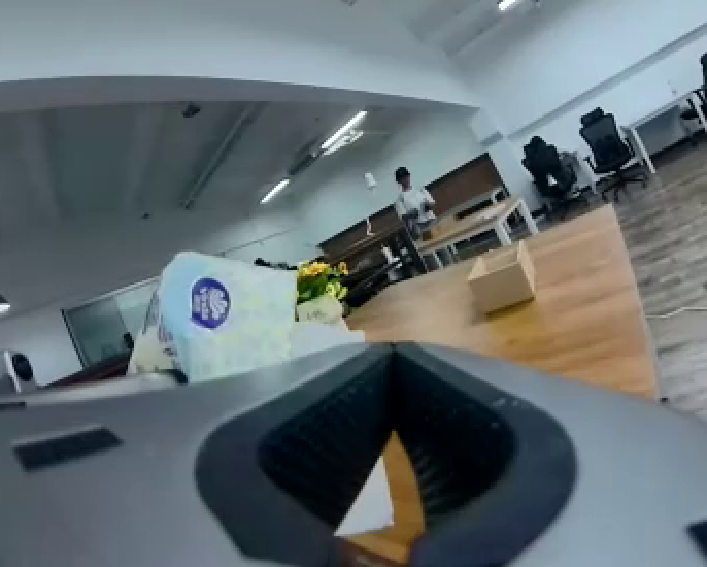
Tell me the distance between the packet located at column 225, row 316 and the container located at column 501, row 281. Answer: 0.56 m
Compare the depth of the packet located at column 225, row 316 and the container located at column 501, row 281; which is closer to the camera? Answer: The packet
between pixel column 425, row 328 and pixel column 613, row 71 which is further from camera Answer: Pixel column 613, row 71
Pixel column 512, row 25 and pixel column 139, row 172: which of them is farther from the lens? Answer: Pixel column 139, row 172
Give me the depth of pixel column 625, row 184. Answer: 3.23 m
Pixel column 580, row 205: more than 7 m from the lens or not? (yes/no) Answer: No
